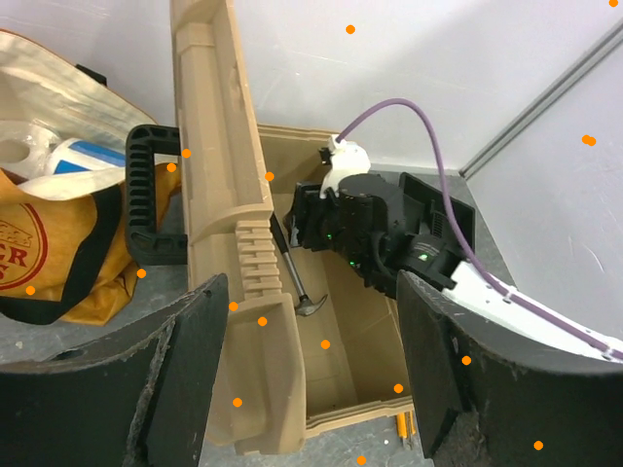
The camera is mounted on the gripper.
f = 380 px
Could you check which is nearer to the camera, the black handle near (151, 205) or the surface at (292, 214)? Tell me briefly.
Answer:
The black handle near (151, 205).
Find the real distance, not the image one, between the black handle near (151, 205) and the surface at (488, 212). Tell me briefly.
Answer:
roughly 921 millimeters
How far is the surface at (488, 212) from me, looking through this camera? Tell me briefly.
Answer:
It's roughly 1019 millimeters from the lens.
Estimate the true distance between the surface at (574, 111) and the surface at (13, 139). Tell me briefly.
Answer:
Approximately 1023 millimeters.
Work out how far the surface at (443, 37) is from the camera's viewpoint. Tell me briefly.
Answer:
That's 669 millimeters.
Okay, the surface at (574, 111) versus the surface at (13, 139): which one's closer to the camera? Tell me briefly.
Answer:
Closer: the surface at (13, 139)
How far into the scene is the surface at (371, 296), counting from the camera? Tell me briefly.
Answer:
563 millimeters, roughly.
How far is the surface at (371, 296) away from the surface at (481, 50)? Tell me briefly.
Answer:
Somewhere around 520 millimeters.
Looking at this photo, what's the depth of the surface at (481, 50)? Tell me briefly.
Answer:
The surface at (481, 50) sits about 716 millimeters away.
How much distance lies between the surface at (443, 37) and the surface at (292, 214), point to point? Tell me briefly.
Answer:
Best guess: 427 millimeters.
